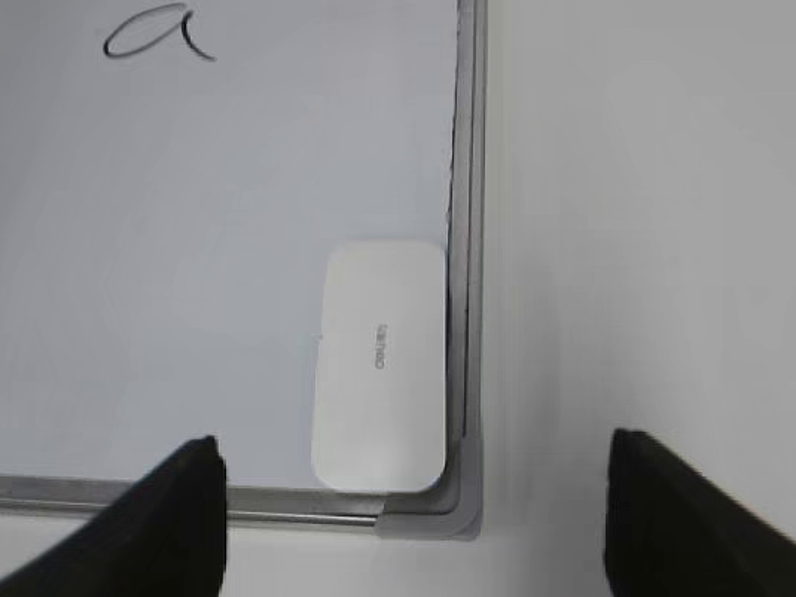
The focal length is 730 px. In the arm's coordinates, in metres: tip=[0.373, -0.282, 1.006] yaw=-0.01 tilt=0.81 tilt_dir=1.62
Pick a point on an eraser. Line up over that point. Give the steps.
Eraser: pixel (380, 366)
Where the gripper would land: (435, 570)
Offset right in the picture ≈ -0.023 m
Offset up in the picture ≈ 0.087 m
Picture right, in the arm's axes = (cos(yaw), sin(yaw)) = (cos(-0.01), sin(-0.01)) = (1.000, -0.010)
Picture up, in the arm's axes = (-sin(yaw), cos(yaw)) = (0.010, 1.000)
Move = offset right × picture right + offset up × picture up = -0.023 × (1.000, -0.010) + 0.087 × (0.010, 1.000) = (-0.022, 0.087) m
Goal = tip + move = (0.373, -0.282) + (-0.022, 0.087) = (0.351, -0.195) m
Distance to move = √((-0.022)² + 0.087²) = 0.090 m
Lined up already (within 0.02 m)? 0.090 ≥ 0.02, so no
